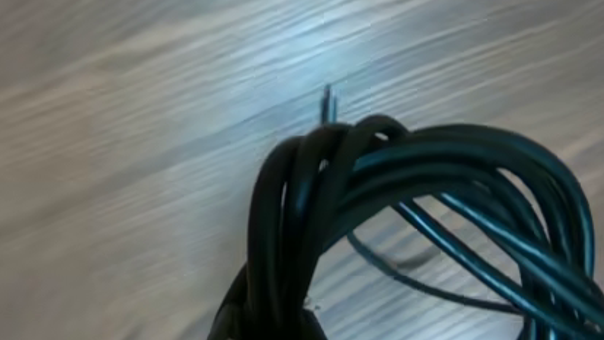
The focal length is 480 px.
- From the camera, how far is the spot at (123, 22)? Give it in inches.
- Along the camera's viewing axis, the spot at (123, 22) is 11.1 in out.
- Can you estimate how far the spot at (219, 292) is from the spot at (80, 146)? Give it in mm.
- Measured point to point, the spot at (80, 146) and the spot at (219, 292) are 124 mm apart.
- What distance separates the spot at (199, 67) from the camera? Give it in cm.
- The camera is separated from the spot at (199, 67) by 28.5 cm.
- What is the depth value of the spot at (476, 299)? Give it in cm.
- In this image, the depth of the spot at (476, 299) is roughly 29.7 cm.
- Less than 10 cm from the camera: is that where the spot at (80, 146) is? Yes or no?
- no
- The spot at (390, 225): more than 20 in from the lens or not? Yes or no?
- no
